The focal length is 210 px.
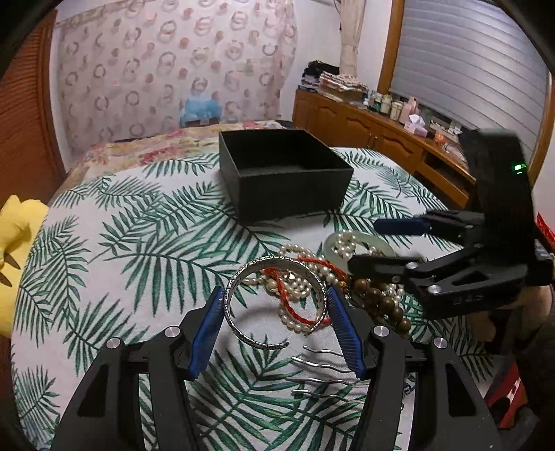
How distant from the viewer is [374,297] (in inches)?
5.91

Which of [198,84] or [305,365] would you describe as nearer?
[305,365]

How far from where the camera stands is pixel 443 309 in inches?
3.42

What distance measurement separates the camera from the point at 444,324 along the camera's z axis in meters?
0.15

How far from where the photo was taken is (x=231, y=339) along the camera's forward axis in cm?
13.6

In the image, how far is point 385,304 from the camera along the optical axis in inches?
5.74

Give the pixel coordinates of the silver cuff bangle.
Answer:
[274,300]

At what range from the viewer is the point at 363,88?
139.0cm

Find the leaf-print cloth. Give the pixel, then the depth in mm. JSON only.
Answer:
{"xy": [138, 243], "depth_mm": 181}

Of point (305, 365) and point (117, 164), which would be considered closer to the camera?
point (305, 365)

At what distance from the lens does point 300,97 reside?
1.86 metres

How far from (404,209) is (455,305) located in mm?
236

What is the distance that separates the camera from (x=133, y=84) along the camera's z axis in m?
1.17

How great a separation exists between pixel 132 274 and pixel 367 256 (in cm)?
19.5

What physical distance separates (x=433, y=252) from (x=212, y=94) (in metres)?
2.10

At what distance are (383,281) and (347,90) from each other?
1772mm

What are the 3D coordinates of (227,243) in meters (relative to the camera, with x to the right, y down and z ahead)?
(-0.047, 0.007, 0.197)

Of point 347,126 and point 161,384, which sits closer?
point 161,384

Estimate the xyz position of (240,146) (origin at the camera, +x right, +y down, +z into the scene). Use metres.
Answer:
(-0.051, -0.124, 0.273)
